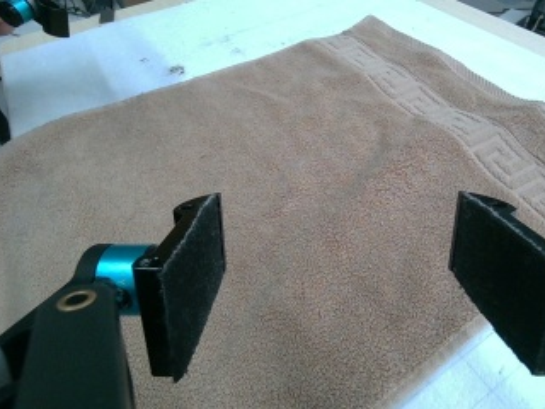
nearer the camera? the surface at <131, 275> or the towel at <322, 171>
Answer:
surface at <131, 275>
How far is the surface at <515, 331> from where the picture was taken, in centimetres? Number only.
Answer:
7.6
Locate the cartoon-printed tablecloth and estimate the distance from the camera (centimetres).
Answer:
Cartoon-printed tablecloth not visible.
